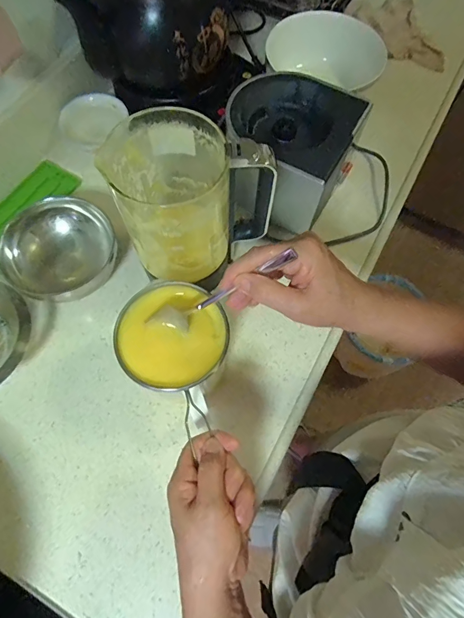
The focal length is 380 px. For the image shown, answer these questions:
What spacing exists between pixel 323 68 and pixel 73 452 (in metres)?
0.789

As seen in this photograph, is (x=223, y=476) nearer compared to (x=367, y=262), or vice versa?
(x=223, y=476)

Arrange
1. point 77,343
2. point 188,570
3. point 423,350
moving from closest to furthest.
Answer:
point 188,570 → point 423,350 → point 77,343

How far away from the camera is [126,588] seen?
42.8cm

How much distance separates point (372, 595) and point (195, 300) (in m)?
0.291

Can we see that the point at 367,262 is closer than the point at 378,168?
Yes

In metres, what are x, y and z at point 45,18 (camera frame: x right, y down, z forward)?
(-0.270, -0.420, 0.545)

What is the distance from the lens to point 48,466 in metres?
0.475

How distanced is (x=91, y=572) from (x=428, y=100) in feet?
3.059

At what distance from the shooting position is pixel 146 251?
1.494 feet

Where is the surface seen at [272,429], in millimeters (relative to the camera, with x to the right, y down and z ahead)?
(52, 155, 486)

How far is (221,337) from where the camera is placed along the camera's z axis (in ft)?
1.373

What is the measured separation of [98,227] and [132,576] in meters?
0.451

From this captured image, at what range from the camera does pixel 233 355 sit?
1.727 ft

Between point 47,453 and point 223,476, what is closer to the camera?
point 223,476

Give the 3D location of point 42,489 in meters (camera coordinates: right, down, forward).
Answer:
(-0.234, 0.223, 0.464)

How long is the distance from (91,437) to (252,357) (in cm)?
23.7

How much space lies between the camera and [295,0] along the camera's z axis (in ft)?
2.250

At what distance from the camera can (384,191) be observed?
63.5cm

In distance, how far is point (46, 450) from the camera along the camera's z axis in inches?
18.98

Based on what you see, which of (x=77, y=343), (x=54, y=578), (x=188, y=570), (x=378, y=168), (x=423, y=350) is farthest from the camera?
(x=378, y=168)

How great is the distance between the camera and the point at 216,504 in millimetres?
314

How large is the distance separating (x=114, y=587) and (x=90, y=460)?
14.2 cm
